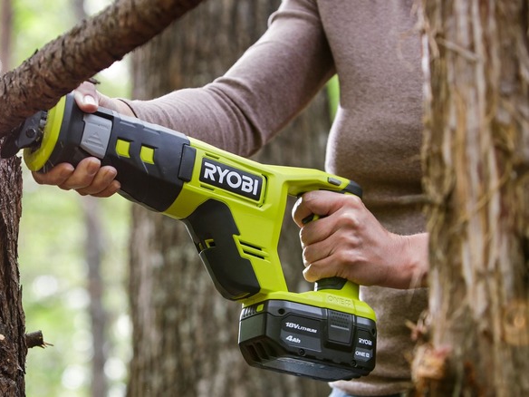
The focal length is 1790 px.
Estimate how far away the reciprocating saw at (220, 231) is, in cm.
167.4
